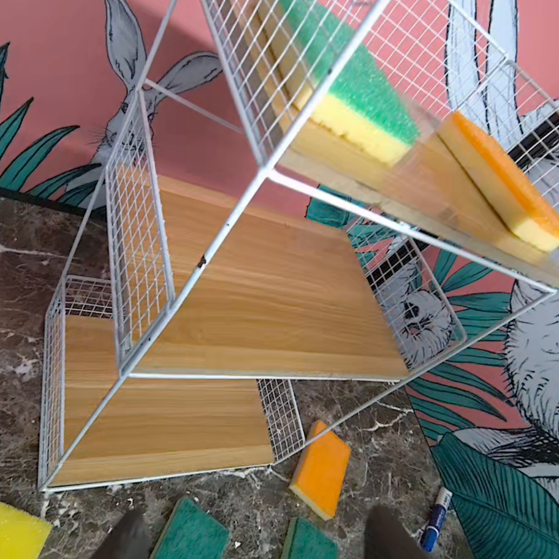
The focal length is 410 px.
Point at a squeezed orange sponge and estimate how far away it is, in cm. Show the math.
Pixel: (319, 475)
Endpoints: (310, 507), (328, 433)
Size in pixels = sqrt((328 - 310)^2 + (507 - 433)^2) = 76 px
Physical size: about 10.7 cm
Depth = focal length * physical size / size in pixels = 410 * 10.7 / 76 = 57.7 cm
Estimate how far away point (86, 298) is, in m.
0.561
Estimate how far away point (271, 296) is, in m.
0.380
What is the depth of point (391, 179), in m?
0.213
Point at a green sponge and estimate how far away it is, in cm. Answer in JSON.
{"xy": [188, 551], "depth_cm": 44.6}
